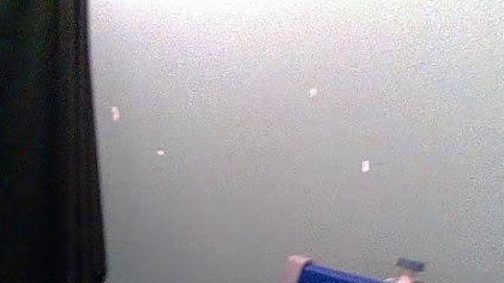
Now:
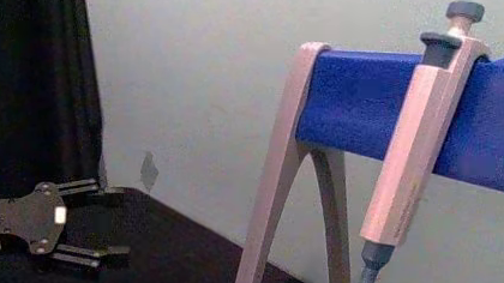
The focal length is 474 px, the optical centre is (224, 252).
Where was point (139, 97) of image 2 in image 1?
[143, 257]
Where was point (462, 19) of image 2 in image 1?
[410, 271]
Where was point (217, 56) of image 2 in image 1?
[216, 235]
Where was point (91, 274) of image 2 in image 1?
out of view
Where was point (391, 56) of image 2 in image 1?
[361, 280]
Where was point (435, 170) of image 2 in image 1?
out of view
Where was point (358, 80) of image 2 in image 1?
out of view
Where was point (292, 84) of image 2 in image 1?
out of view
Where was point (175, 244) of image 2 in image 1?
out of view
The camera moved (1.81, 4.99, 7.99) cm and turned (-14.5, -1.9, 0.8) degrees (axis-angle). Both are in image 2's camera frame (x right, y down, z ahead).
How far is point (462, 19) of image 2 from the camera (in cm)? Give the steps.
Same point in image 1: (410, 271)
Lens distortion: small
Corrected for the turn = (410, 271) rotated by (14.5, 1.9, -0.8) degrees = (432, 146)
Parallax in y = 146 − 19 = 127 px
Pixels from centre = 146 − 252 = -106 px
Depth = (focal length × move down − pixels from centre × move ahead) / parallax = (474 × 4.99 − (-106) × 7.99) / 127 = (2365.26 − (-846.94)) / 127 = 3212.2 / 127 = 25.3 cm
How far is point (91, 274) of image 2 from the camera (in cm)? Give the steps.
Same point in image 1: out of view, so can't triangulate
Estimated depth ≈ 37.5 cm
